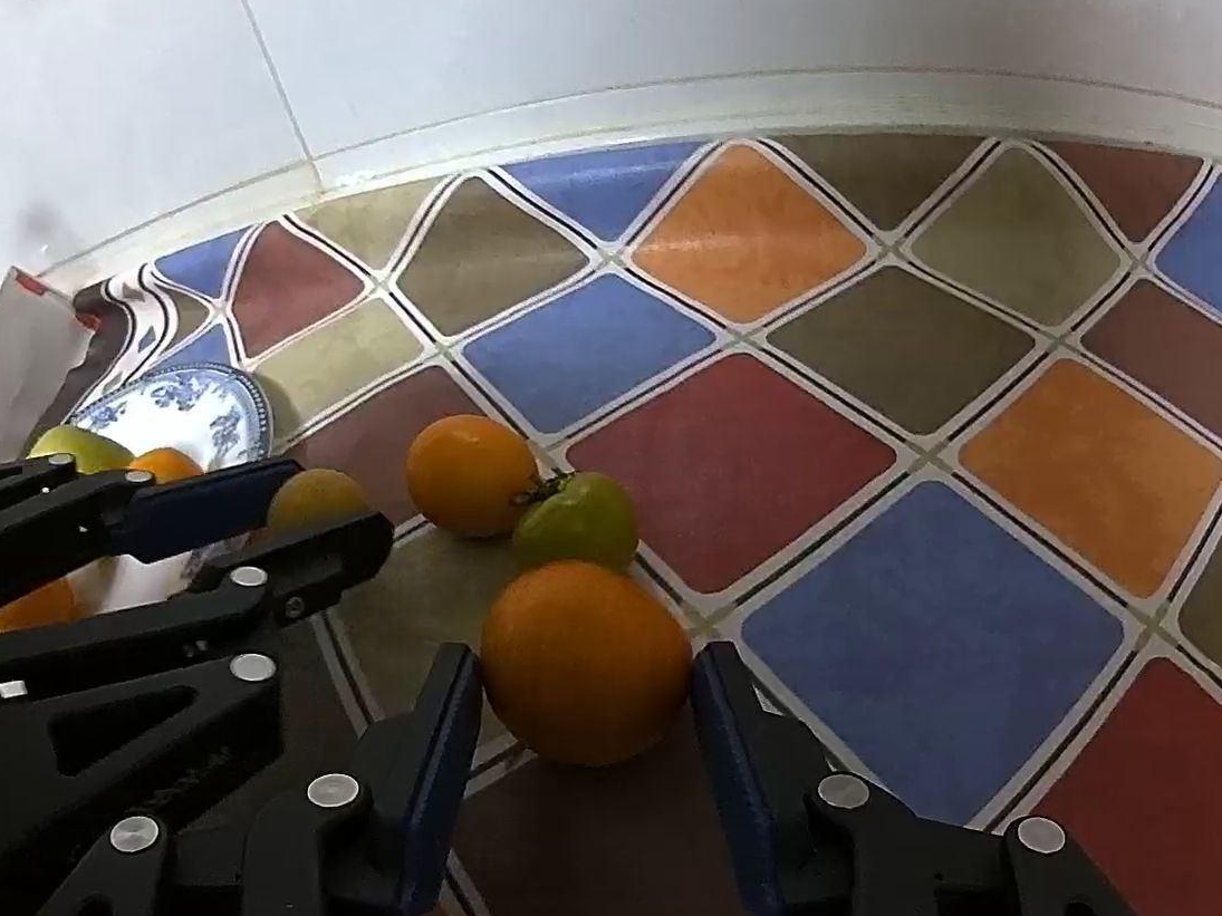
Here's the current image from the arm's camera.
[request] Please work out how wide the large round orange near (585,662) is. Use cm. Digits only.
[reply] 4.0
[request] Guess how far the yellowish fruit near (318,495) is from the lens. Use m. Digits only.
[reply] 0.164
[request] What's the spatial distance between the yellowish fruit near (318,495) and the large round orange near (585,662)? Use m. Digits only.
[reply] 0.087
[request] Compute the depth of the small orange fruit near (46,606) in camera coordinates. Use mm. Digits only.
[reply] 175
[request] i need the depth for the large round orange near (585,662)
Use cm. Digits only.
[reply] 11.5
